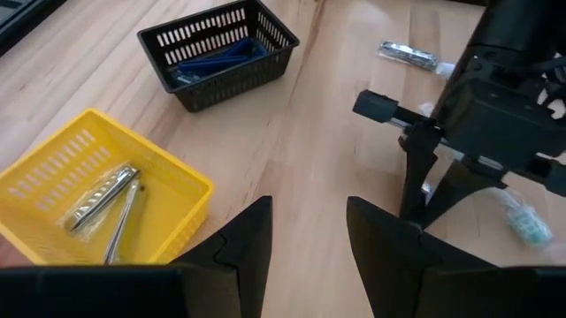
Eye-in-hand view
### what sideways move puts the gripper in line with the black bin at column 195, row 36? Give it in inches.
left: 4.9

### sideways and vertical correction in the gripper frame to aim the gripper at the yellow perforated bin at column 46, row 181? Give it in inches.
left: 8.8, down: 1.8

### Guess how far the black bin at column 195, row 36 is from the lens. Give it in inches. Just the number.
14.1

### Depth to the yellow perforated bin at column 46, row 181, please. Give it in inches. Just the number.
9.9

